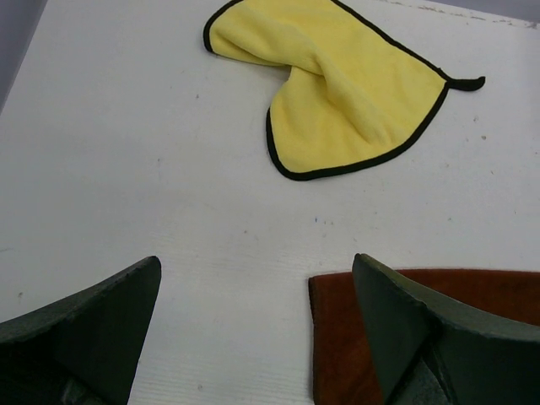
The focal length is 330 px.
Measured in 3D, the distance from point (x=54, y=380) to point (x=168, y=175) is 29.8 centimeters.
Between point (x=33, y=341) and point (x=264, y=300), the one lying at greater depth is point (x=264, y=300).
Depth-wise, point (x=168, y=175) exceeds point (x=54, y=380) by 28.1 centimeters.
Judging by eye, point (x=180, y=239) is 33.9 centimeters from the camera.
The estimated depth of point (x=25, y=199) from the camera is 33.3 centimeters.
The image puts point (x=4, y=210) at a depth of 32.8 centimeters.
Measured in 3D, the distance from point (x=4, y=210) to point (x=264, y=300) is 27.7 centimeters.
